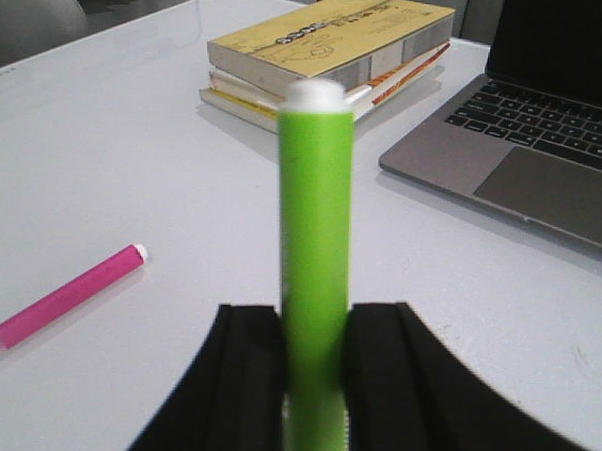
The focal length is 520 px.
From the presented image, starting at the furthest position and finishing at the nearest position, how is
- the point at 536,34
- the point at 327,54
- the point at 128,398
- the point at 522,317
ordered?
1. the point at 536,34
2. the point at 327,54
3. the point at 522,317
4. the point at 128,398

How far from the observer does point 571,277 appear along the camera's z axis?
13.43 inches

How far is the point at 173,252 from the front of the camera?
1.227ft

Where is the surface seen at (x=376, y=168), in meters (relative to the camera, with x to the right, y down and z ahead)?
(0.064, -0.048, 0.442)

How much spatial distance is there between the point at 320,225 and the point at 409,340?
28mm

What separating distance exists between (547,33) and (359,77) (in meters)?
0.192

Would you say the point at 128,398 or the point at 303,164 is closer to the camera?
the point at 303,164

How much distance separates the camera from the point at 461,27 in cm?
92.3

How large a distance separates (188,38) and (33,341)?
0.475 metres

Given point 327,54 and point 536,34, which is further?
point 536,34

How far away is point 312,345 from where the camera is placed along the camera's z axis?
0.108 m

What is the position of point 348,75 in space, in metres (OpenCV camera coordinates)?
(0.042, -0.132, 0.455)

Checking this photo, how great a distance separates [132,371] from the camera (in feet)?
0.989

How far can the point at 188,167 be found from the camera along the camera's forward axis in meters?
0.454

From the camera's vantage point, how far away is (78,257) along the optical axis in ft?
1.227

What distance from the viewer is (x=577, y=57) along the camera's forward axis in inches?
19.31

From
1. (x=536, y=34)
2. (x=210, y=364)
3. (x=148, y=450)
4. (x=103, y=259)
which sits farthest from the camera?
(x=536, y=34)

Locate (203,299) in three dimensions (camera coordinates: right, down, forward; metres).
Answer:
(-0.063, 0.047, 0.340)

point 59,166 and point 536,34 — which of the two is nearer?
point 59,166

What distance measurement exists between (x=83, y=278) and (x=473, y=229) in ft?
0.872

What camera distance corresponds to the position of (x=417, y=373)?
0.303ft

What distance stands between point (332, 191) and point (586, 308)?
0.936ft
